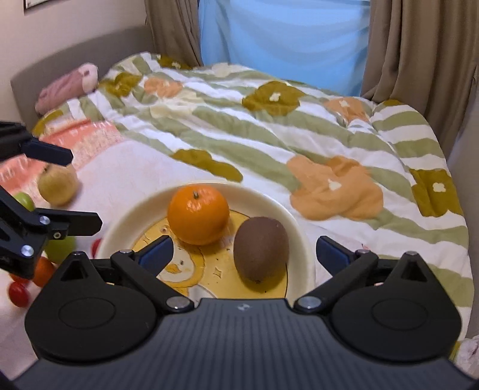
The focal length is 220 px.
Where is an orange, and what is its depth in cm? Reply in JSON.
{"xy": [198, 210], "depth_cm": 19.7}
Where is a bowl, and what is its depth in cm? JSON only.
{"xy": [125, 232], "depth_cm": 21.0}
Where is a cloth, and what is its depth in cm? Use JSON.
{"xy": [313, 42], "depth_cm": 107.7}
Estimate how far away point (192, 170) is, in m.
0.33
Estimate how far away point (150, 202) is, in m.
0.23
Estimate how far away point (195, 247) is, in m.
0.22
